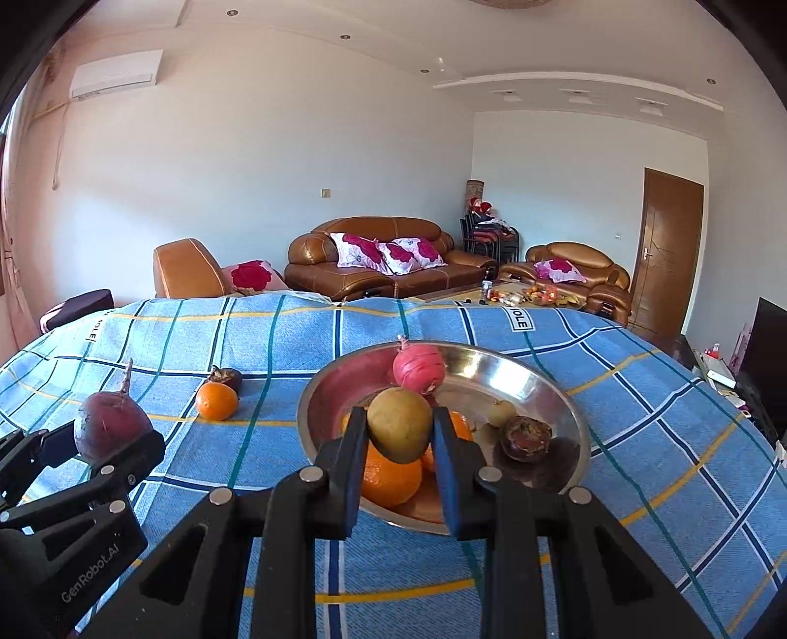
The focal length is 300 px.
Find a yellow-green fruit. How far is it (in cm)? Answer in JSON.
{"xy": [400, 423], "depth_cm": 10.5}
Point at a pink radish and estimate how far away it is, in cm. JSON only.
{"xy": [419, 369], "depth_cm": 27.9}
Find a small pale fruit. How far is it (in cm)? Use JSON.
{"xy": [502, 412], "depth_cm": 25.3}
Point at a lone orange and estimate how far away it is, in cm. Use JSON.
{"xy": [217, 401], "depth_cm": 23.2}
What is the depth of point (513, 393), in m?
0.292
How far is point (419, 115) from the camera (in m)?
3.039
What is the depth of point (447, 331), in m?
0.358
